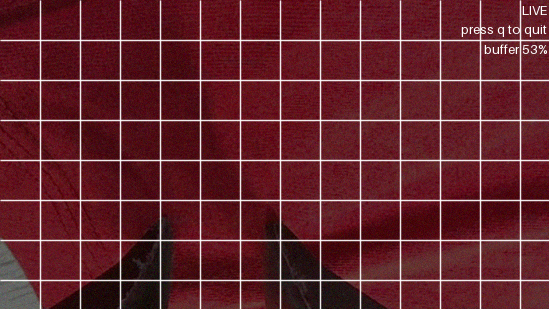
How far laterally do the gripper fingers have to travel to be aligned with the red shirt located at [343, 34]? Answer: right 1.1 inches
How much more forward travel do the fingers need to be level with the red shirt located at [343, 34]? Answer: approximately 0.6 inches
